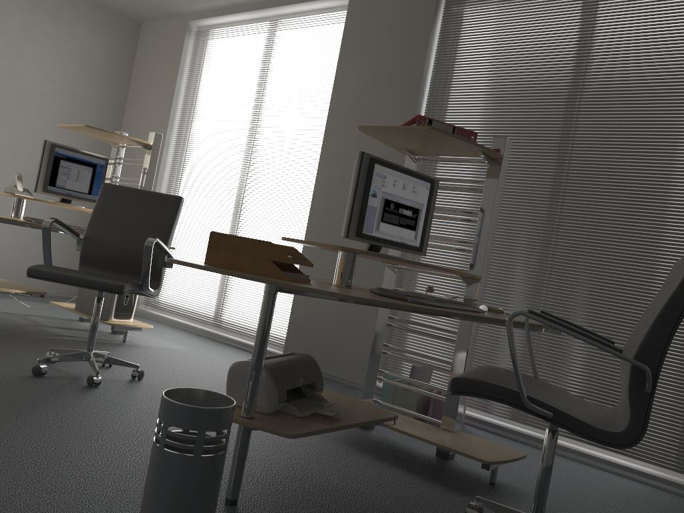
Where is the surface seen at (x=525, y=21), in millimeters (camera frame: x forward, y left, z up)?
(3845, -1190, 1528)

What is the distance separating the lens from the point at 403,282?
4142mm

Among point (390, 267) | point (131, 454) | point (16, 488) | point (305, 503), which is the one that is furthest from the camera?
point (390, 267)

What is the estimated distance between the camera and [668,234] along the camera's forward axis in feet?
10.5

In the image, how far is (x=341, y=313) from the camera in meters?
4.32

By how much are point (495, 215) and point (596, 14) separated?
65.7 inches

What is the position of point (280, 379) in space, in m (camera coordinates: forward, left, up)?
(2.01, 0.21, -0.42)

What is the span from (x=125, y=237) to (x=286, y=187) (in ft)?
6.27

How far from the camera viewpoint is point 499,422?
3.63m

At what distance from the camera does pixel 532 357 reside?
221cm

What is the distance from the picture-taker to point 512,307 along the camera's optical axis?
3.66 metres

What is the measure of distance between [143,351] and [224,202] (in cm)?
187

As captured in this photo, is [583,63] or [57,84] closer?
[583,63]

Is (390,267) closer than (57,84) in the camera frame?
Yes

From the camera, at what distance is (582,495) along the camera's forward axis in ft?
8.74

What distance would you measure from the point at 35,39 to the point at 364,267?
3.87 meters

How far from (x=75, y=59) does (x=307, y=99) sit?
259 centimetres

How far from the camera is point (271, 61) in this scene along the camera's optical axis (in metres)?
5.36

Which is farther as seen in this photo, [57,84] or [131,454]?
[57,84]

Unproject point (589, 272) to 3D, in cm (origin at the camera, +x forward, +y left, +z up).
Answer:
(342, -143, -9)

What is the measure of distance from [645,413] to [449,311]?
628mm

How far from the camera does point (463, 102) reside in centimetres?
404

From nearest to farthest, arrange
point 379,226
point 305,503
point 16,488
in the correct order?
point 16,488, point 305,503, point 379,226
